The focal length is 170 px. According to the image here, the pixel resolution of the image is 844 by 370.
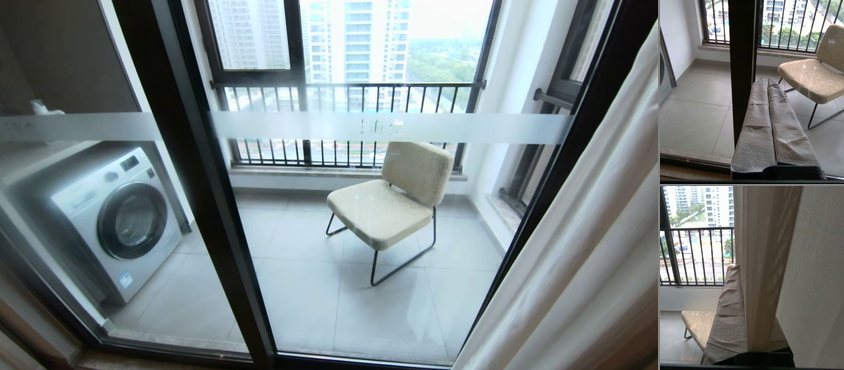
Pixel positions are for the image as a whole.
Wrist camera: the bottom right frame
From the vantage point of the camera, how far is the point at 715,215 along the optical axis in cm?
158.1

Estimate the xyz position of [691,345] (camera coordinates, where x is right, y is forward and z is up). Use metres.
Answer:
(-0.576, 1.500, -0.641)

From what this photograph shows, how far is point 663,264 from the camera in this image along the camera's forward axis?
1.809 metres

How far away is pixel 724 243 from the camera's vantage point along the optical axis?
1675mm

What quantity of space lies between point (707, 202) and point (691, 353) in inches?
55.78

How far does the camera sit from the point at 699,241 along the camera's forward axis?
1.670 m

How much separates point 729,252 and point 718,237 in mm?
189

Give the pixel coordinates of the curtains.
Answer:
(765, 263)

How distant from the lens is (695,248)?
5.620ft

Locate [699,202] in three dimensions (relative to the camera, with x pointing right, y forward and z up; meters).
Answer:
(-0.500, 1.529, 0.724)

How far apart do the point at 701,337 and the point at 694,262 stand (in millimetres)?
917

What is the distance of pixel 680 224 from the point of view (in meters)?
1.620

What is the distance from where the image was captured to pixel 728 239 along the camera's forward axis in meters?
1.652

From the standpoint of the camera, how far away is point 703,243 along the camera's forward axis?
5.516 feet

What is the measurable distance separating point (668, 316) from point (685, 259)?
2.222ft
